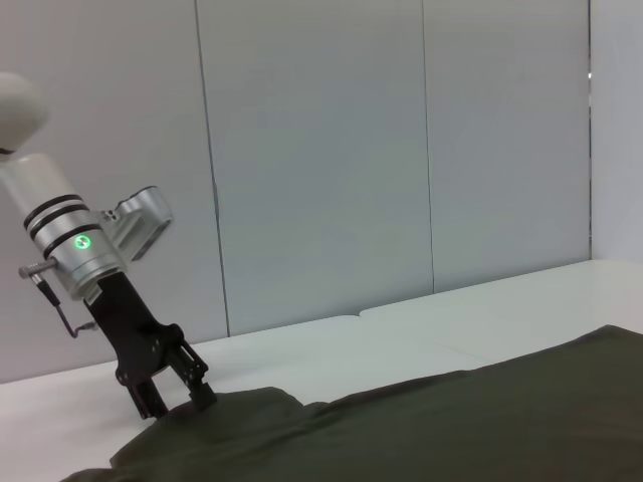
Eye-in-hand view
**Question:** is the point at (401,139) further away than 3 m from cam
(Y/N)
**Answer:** N

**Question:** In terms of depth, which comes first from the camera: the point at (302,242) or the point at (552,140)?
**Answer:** the point at (302,242)

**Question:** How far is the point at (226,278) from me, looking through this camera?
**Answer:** 0.912 m

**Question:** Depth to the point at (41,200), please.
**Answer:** 0.587 m

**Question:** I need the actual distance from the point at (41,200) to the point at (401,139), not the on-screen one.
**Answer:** 0.599 m

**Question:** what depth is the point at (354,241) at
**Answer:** 1.002 m

